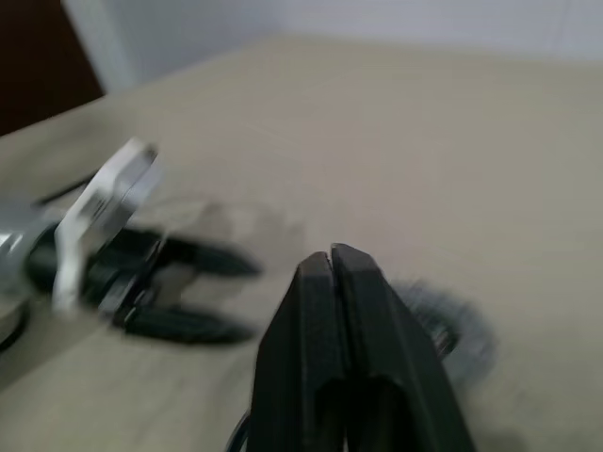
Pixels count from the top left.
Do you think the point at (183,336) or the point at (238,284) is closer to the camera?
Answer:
point at (183,336)
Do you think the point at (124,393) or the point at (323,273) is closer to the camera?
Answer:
point at (323,273)
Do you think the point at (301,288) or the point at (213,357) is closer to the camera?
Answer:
point at (301,288)
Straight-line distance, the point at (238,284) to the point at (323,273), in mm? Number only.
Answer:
211
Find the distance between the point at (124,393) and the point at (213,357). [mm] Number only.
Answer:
59
